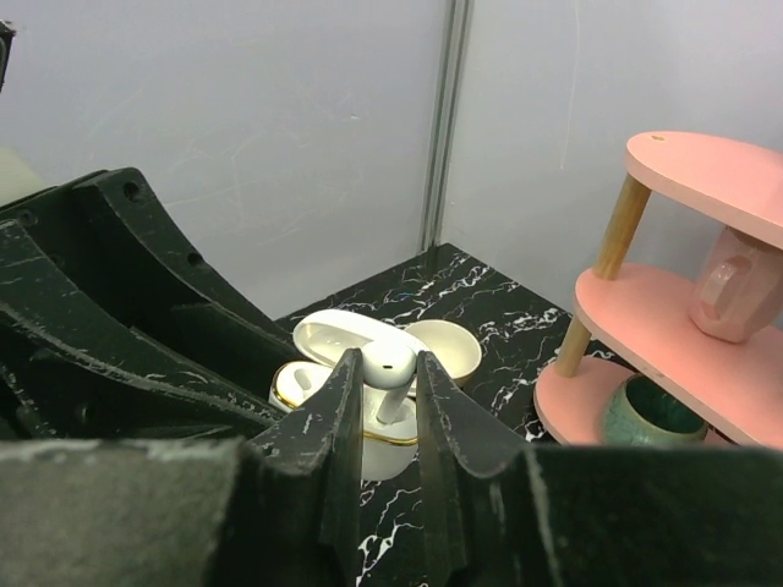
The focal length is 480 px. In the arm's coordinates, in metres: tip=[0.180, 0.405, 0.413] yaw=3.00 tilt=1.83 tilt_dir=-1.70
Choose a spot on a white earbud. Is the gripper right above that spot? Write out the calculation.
White earbud: pixel (389, 361)
Going straight down, the gripper lands at: (390, 361)
Gap right in the picture ≈ 0.000 m
Gap up in the picture ≈ -0.006 m
Picture right, in the arm's axes = (cos(yaw), sin(yaw)) = (cos(3.00), sin(3.00)) = (-0.990, 0.141)
Picture up, in the arm's axes = (-sin(yaw), cos(yaw)) = (-0.141, -0.990)
Move = gap right · picture right + gap up · picture up = 0.000 · (-0.990, 0.141) + (-0.006) · (-0.141, -0.990) = (0.001, 0.006) m
Target = tip + move = (0.180, 0.405) + (0.001, 0.006) = (0.181, 0.411) m
Length of the move = √(0.001² + 0.006²) = 0.006 m
Lined up (within 0.02 m)? 0.006 < 0.02, so yes
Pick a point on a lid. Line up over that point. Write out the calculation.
Lid: pixel (324, 333)
Going straight down, the gripper lands at: (390, 361)
Gap right in the picture ≈ -0.023 m
Gap up in the picture ≈ 0.017 m
Picture right, in the arm's axes = (cos(yaw), sin(yaw)) = (cos(3.00), sin(3.00)) = (-0.990, 0.141)
Picture up, in the arm's axes = (-sin(yaw), cos(yaw)) = (-0.141, -0.990)
Move = gap right · picture right + gap up · picture up = -0.023 · (-0.990, 0.141) + 0.017 · (-0.141, -0.990) = (0.020, -0.020) m
Target = tip + move = (0.180, 0.405) + (0.020, -0.020) = (0.200, 0.385) m
Length of the move = √(0.020² + (-0.020)²) = 0.028 m
Lined up to begin with (within 0.02 m)? 0.028 ≥ 0.02, so no
